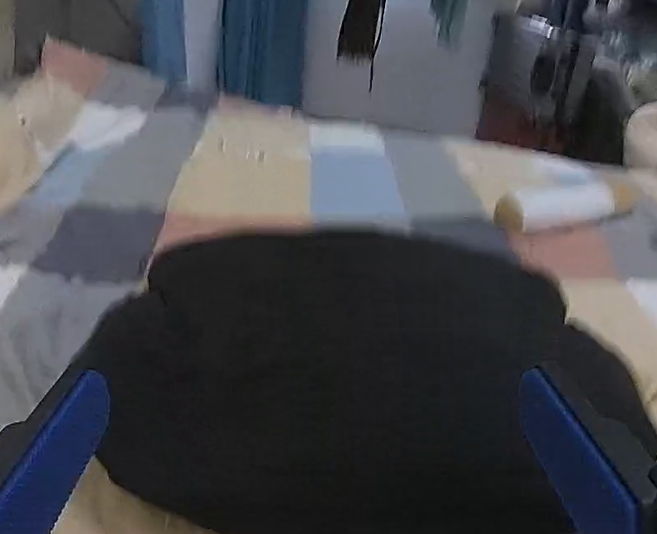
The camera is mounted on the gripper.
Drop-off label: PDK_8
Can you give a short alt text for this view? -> Black cloth on a multicoloured checked bedspread
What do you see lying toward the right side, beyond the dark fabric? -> A white cylinder with tan ends
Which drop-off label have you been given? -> PDK_8
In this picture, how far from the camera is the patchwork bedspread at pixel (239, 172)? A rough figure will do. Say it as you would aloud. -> ninety-one centimetres
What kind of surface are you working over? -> It is a bed-like surface covered with a patchwork-patterned cloth in several colours.
